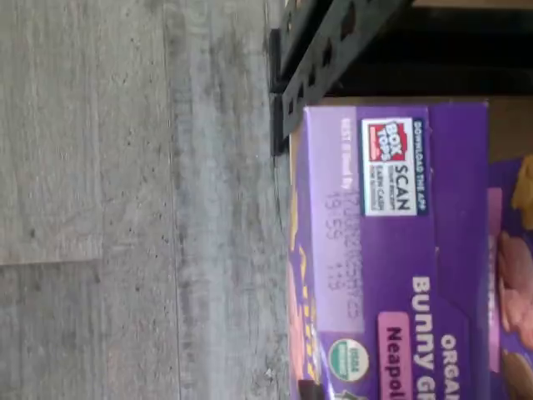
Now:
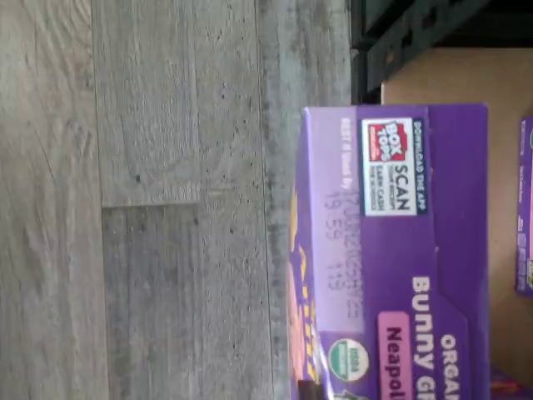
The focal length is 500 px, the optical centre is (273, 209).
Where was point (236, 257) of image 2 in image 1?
[142, 318]
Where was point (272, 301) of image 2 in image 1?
[183, 366]
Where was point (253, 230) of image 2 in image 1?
[162, 288]
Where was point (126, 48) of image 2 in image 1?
[22, 93]
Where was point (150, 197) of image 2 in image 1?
[46, 254]
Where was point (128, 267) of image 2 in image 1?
[21, 331]
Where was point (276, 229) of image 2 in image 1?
[189, 286]
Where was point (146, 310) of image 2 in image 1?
[41, 378]
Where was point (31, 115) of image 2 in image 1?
out of view
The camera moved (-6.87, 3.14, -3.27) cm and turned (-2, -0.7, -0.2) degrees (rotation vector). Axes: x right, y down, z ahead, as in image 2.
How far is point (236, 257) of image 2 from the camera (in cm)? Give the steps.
Same point in image 1: (142, 318)
Lens distortion: small
Without the rotation = (142, 318) rotated by (2, 0.7, 0.2) degrees = (149, 299)
Disparity in x = 149 - 236 = -87 px
Pixels from centre = 149 - 273 = -124 px
Depth = (focal length * move right - pixels from centre * move ahead) / disparity = (500 * (-6.87) - (-124) * (-3.27)) / (-87) = (-3435 - 405.48) / (-87) = -3840.48 / (-87) = 44.1 cm
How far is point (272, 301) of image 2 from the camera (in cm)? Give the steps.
Same point in image 1: (183, 366)
Lens distortion: small
Without the rotation = (183, 366) rotated by (2, 0.7, 0.2) degrees = (190, 346)
Disparity in x = 190 - 272 = -82 px
Pixels from centre = 190 - 273 = -83 px
Depth = (focal length * move right - pixels from centre * move ahead) / disparity = (500 * (-6.87) - (-83) * (-3.27)) / (-82) = (-3435 - 271.41) / (-82) = -3706.41 / (-82) = 45.2 cm
